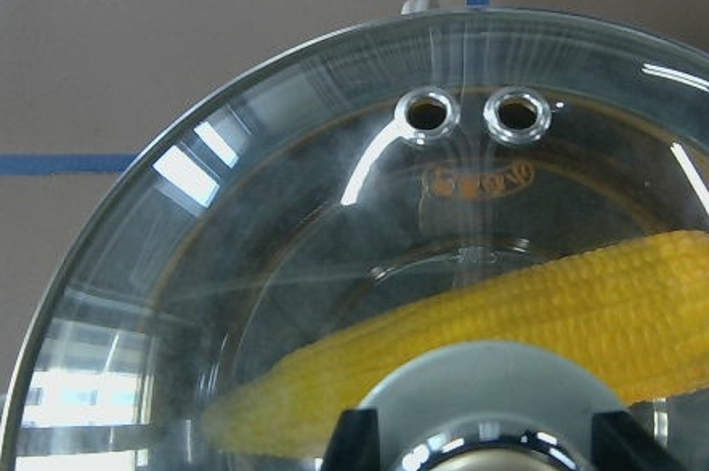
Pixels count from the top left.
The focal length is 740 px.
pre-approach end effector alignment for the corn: Right by 5 cm, up by 1 cm.
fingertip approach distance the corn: 6 cm.
